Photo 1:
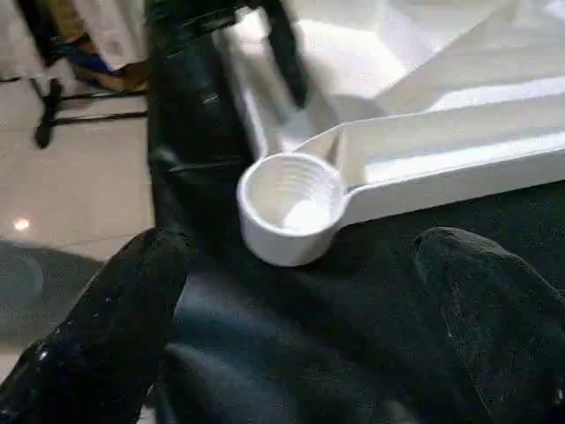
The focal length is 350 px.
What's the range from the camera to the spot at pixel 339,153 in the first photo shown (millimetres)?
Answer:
Maybe 226 mm.
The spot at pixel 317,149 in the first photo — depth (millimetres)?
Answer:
216 mm from the camera.
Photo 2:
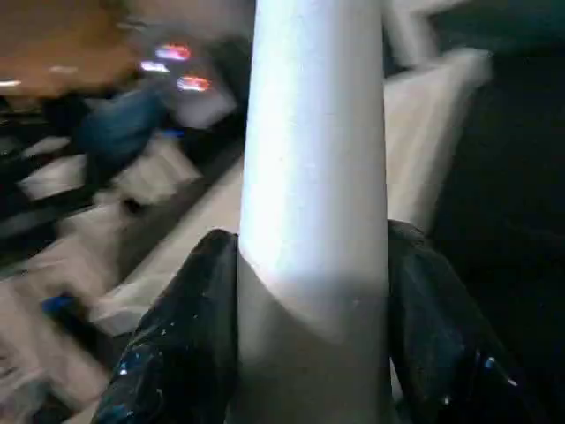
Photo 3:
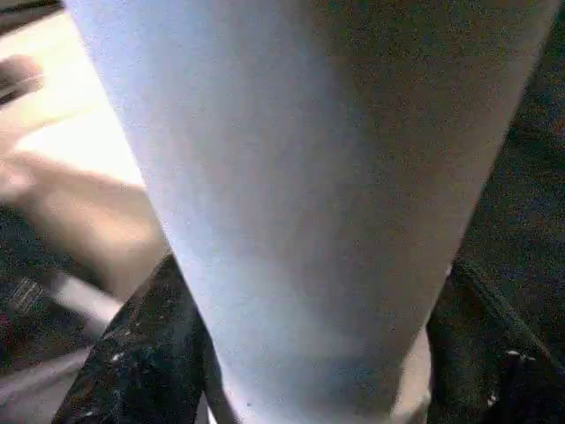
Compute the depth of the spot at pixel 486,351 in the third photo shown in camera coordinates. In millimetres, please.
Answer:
It's roughly 70 mm from the lens.
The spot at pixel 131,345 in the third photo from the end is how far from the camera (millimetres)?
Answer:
Depth: 66 mm.
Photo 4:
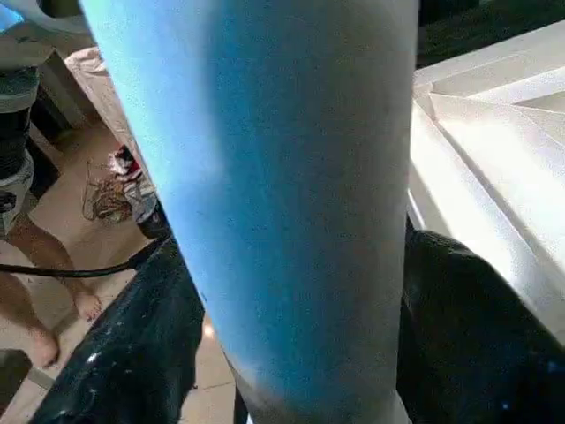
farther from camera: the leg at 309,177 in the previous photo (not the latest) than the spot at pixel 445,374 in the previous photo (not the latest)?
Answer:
no
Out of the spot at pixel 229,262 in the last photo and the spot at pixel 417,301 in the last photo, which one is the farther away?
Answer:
The spot at pixel 417,301 in the last photo is deeper.
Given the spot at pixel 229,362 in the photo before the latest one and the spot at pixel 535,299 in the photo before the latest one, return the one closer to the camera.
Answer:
Should be the spot at pixel 229,362 in the photo before the latest one.
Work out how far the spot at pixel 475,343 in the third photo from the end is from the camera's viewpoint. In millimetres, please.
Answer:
Its depth is about 61 mm.
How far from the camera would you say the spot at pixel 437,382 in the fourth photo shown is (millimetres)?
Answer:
Depth: 73 mm.
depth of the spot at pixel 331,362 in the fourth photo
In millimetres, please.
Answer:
Maybe 67 mm.
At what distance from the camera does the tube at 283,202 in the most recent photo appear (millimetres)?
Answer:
Its depth is about 51 mm.
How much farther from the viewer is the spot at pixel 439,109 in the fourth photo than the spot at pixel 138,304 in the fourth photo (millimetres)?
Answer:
by 339 mm
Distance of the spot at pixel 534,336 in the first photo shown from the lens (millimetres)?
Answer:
60 mm or so.
